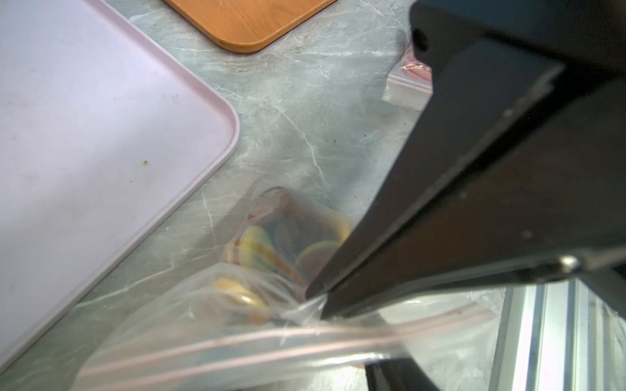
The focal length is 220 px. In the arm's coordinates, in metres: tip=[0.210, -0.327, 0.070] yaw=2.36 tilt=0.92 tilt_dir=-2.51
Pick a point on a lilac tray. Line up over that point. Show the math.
Lilac tray: pixel (102, 135)
Spot straight below the gripper: (306, 315)
Gap right in the image ≈ -0.140 m
Gap up in the image ≈ 0.107 m
Image right, in the arm's axes = (cos(yaw), sin(yaw)) = (cos(2.36), sin(2.36)) = (-0.710, 0.704)
Image up, in the arm's axes = (-sin(yaw), cos(yaw)) = (-0.704, -0.710)
Move = gap right * image right + gap up * image up = -0.140 * (-0.710, 0.704) + 0.107 * (-0.704, -0.710) = (0.024, -0.175) m
Target = tip + move = (0.210, -0.327) + (0.024, -0.175) = (0.234, -0.502) m
Length of the move = sqrt(0.024^2 + (-0.175)^2) = 0.177 m
Lined up before the move (within 0.02 m)? 0.177 >= 0.02, so no
